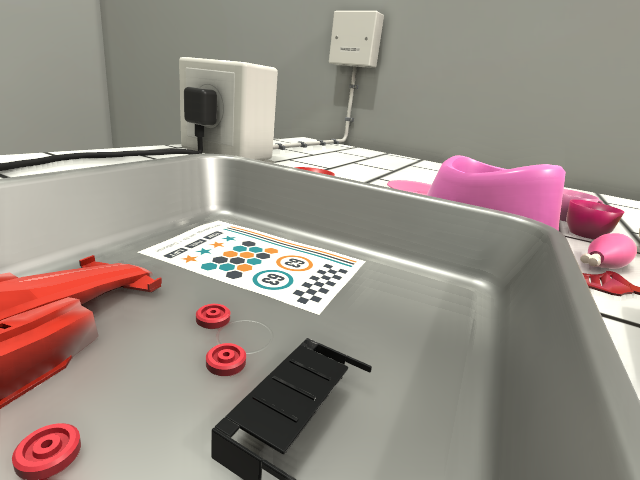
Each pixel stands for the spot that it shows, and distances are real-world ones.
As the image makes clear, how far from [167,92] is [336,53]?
1.765 feet

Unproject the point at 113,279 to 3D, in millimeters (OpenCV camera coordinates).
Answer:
(-83, 16, 152)

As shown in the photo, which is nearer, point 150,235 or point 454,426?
point 454,426

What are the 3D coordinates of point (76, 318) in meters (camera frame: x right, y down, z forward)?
(-0.079, 0.026, 0.122)

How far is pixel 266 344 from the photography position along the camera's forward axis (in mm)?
138

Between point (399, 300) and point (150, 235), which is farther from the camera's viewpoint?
point (150, 235)

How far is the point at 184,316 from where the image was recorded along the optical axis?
14.8 cm

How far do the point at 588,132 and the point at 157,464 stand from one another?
66.5cm

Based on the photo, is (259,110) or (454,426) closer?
(454,426)

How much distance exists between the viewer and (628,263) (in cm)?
25.4

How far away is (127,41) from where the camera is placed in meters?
1.03

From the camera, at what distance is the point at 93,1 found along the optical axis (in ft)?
3.41

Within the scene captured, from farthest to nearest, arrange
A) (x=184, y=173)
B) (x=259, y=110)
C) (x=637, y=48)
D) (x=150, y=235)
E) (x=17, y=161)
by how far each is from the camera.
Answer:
(x=637, y=48) > (x=259, y=110) > (x=17, y=161) > (x=184, y=173) > (x=150, y=235)

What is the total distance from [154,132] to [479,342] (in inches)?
44.04

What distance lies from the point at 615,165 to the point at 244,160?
0.56 m

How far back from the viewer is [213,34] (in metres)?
0.87

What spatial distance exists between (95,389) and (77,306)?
3.2cm

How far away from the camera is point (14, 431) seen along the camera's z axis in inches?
3.73

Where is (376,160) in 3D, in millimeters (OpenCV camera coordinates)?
(88, -124, 585)

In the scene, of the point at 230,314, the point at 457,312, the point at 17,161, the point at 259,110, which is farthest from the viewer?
the point at 259,110

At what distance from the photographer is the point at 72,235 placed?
0.18 m

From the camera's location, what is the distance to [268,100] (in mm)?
453

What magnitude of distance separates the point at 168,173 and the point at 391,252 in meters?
0.14
